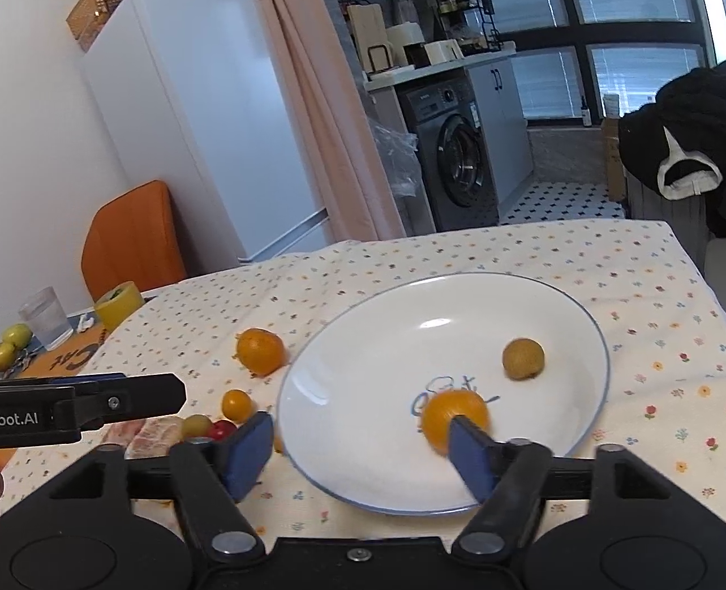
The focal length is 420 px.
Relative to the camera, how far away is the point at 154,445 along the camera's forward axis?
296 millimetres

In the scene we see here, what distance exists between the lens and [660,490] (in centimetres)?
6.0

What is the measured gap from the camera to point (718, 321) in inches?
9.30

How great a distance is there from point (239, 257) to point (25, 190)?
813mm

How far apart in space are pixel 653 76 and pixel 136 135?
2.662 m

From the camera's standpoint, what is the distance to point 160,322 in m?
0.541

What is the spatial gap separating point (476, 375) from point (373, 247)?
0.287 metres

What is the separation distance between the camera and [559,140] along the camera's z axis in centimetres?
236.0

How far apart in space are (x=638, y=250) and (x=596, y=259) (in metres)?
0.048

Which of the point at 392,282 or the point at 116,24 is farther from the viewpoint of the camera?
the point at 116,24

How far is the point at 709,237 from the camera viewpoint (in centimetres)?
84.2

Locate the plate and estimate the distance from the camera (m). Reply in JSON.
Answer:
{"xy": [347, 354], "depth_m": 0.313}

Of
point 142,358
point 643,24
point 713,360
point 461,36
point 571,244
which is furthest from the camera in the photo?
point 461,36

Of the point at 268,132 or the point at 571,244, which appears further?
the point at 268,132

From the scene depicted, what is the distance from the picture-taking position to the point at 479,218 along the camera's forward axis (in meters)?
2.016

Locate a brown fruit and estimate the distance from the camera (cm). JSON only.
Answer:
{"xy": [523, 358], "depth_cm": 25.2}

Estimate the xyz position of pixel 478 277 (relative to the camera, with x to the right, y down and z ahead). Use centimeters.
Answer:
(9.1, -1.4, 32.4)

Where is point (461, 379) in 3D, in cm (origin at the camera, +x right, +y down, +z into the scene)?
(6.8, 5.7, 28.0)

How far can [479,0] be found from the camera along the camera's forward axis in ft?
6.948
